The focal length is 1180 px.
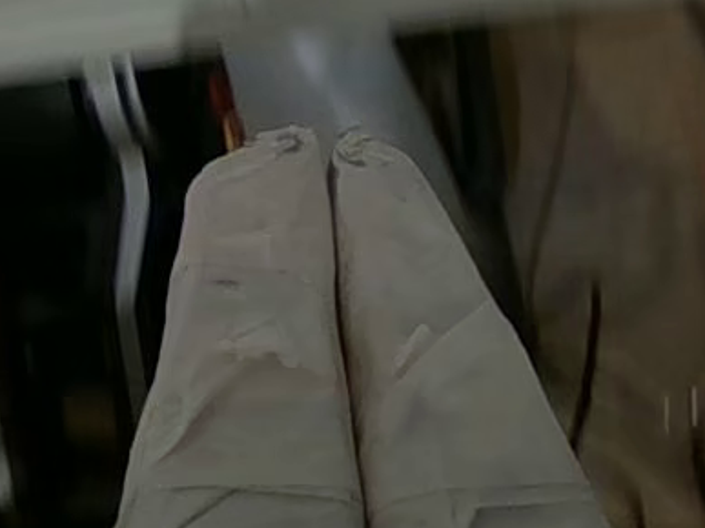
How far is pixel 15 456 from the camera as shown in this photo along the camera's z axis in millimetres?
775

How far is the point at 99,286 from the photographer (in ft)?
2.444

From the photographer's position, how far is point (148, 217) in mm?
723

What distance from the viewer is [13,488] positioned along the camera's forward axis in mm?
792

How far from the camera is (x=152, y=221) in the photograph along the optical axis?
72.2 cm

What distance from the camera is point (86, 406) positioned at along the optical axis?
788mm

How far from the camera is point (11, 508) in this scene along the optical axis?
0.794 metres

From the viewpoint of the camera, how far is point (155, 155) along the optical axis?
0.705 m

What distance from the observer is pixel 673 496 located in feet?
3.452
